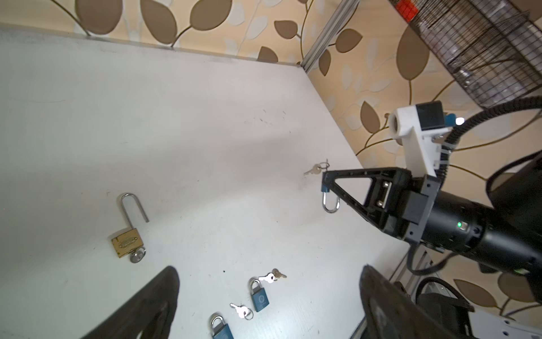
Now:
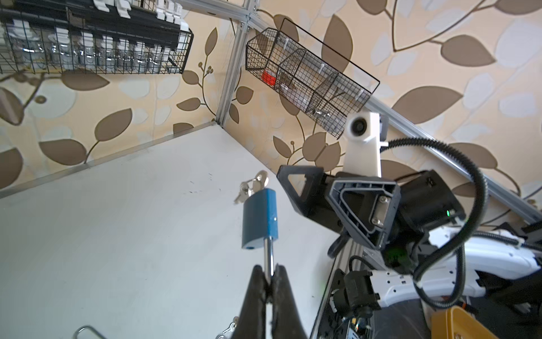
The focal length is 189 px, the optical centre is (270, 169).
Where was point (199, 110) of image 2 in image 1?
[291, 42]
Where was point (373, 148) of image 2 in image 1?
moved
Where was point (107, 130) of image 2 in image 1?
[202, 16]
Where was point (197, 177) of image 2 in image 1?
[270, 109]
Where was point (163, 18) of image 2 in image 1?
out of view
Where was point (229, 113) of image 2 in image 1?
[318, 61]
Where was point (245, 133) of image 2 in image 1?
[329, 90]
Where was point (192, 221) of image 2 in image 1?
[255, 148]
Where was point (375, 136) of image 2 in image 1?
moved
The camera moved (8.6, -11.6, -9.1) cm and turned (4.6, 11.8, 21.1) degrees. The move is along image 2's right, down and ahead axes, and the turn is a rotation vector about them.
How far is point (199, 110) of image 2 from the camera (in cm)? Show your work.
Match in image 1: (291, 42)
Lens distortion: small, but non-square pixels can throw off triangulation
Estimated depth: about 78.8 cm
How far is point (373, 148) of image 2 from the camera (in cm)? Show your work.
Match in image 1: it moved, so can't triangulate
Estimated depth: about 21.8 cm
